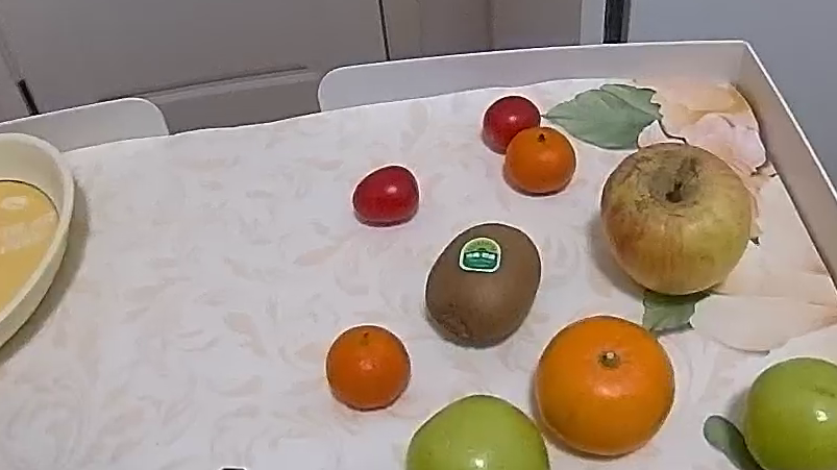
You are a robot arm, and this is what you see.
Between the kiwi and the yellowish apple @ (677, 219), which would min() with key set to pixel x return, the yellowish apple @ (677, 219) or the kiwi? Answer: The kiwi.
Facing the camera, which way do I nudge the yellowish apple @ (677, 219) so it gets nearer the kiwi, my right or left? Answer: Right.
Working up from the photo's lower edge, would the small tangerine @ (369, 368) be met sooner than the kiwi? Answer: Yes.
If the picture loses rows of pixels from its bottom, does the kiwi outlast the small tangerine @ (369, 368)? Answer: Yes.
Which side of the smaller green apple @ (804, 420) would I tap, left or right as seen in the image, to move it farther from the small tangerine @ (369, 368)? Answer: Left.
